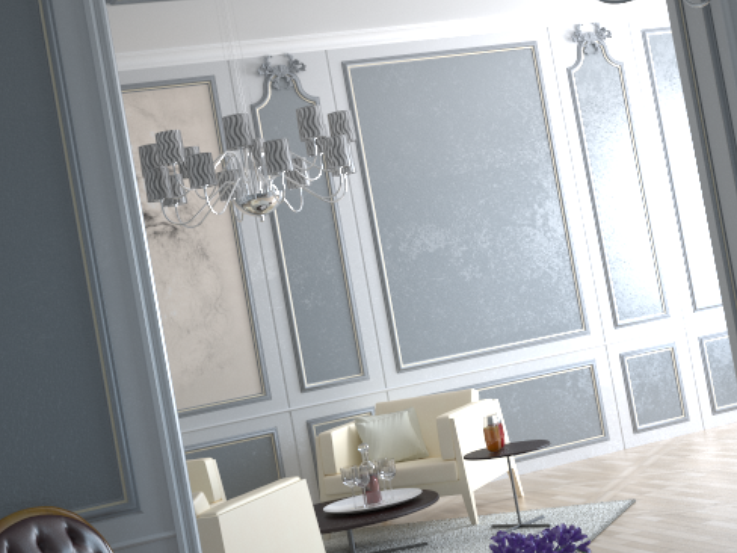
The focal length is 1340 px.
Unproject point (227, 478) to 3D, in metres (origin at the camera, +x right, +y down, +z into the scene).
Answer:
(-0.77, 1.10, 7.40)

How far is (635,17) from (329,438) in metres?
3.51

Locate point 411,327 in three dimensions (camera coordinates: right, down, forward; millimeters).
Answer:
(253, 295, 7826)

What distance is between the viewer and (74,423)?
3581 mm

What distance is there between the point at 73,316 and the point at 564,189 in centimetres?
508

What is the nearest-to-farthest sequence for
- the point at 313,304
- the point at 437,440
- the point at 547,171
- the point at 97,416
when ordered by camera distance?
the point at 97,416 < the point at 437,440 < the point at 313,304 < the point at 547,171

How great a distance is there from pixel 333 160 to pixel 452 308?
87.2 inches

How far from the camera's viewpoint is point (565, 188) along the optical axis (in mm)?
8236

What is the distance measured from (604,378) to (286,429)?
6.73 ft

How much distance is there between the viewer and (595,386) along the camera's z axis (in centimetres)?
819

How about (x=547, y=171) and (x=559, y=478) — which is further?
(x=547, y=171)

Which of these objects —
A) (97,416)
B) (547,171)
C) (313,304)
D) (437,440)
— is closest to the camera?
(97,416)

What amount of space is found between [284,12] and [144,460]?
12.7 feet

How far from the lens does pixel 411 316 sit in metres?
7.83

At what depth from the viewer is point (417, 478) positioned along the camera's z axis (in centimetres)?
667

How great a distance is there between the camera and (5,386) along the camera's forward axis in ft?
11.6

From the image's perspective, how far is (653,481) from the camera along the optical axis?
692 centimetres

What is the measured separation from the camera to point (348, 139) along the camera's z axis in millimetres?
6109

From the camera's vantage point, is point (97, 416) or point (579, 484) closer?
point (97, 416)

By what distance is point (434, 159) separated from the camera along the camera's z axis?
7.96 meters

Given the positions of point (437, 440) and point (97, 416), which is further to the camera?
point (437, 440)

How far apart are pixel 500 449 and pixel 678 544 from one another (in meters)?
1.17

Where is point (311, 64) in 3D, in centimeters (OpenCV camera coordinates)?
(-33, -123, 774)
